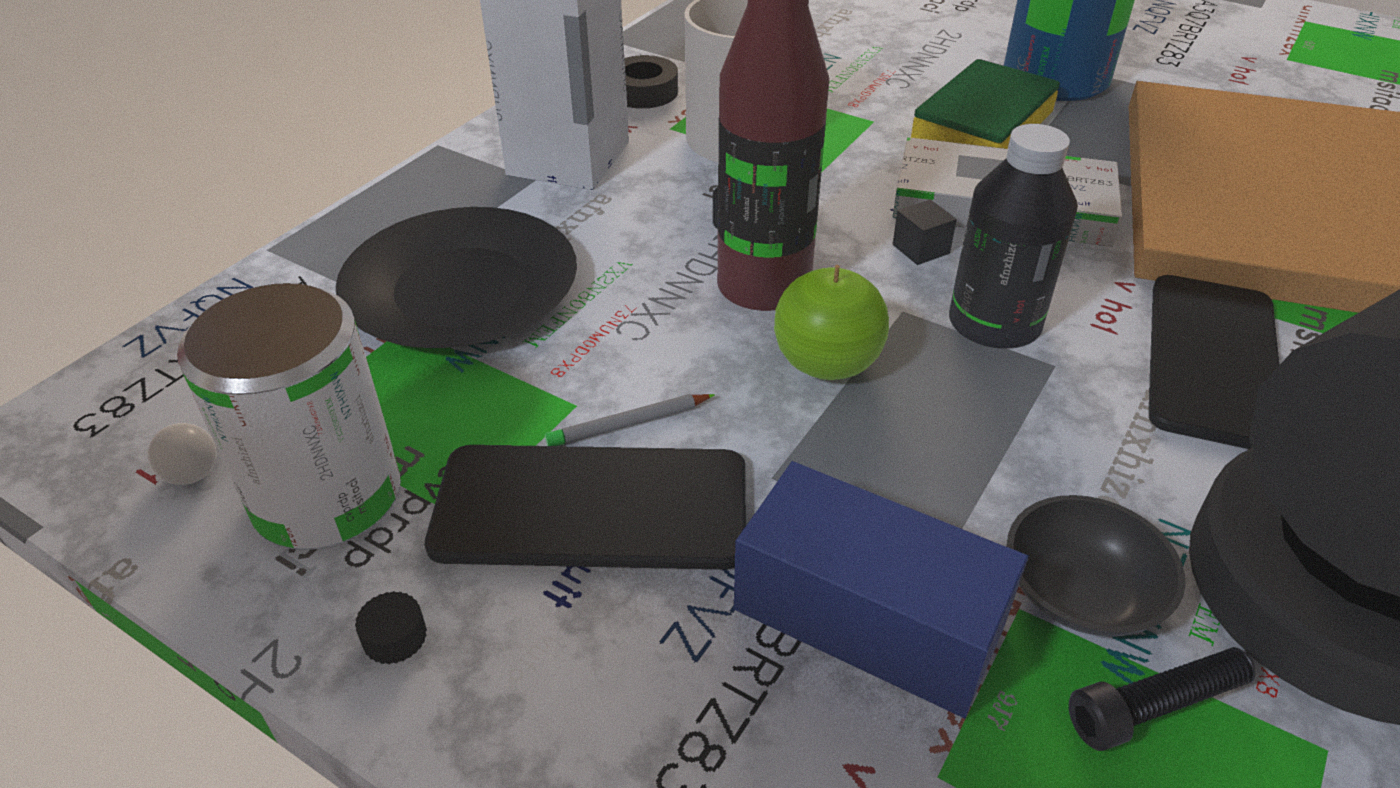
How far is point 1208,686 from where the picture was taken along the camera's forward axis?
422mm

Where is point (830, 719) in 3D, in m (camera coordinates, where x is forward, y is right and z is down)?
(0.430, 0.055, 0.136)

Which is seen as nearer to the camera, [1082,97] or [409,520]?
[409,520]

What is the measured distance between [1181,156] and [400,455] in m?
0.564

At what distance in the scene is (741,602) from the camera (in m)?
0.463

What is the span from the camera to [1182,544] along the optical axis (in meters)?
0.498

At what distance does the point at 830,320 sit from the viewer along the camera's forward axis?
54.5 cm

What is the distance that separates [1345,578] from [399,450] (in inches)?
17.57

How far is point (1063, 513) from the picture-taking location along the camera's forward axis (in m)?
0.490

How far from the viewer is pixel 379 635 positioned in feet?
1.456

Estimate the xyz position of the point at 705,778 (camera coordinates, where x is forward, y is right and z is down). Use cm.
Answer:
(41.1, 0.2, 15.4)

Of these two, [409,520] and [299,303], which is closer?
[299,303]

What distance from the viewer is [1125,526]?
483 millimetres

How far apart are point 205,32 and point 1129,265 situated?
3163 mm

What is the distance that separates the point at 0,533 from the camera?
0.522 meters

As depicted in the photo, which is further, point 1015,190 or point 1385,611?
point 1015,190

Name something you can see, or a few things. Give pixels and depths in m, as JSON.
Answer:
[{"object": "cap", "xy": [391, 627], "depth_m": 0.447}, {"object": "box", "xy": [877, 585], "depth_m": 0.418}]

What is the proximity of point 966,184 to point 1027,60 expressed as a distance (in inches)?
7.74
